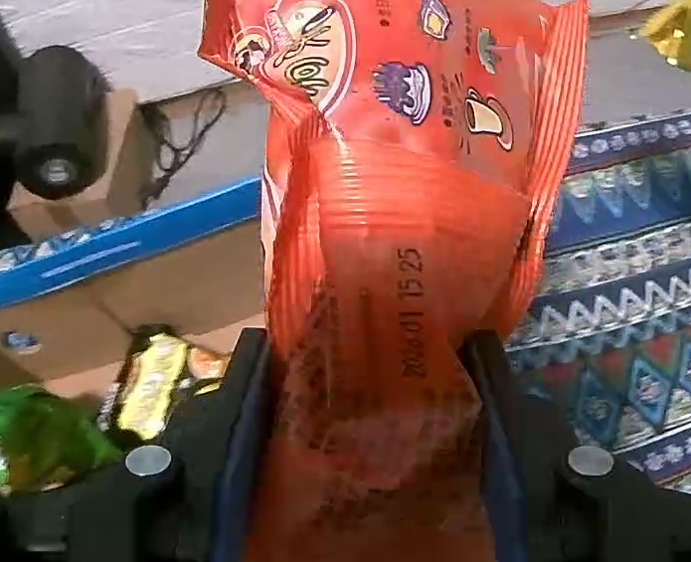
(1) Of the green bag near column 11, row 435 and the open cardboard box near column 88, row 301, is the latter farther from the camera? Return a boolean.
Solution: True
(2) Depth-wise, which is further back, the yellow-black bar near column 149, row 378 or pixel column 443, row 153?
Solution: The yellow-black bar near column 149, row 378 is more distant.
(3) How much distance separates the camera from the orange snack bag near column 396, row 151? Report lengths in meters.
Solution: The orange snack bag near column 396, row 151 sits about 0.100 meters away.
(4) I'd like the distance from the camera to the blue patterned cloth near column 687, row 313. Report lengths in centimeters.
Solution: Estimated at 33.5 centimeters.
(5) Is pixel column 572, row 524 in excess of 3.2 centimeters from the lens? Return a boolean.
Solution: True
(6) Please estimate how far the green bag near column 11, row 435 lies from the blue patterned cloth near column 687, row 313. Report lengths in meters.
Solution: I get 0.379 meters.
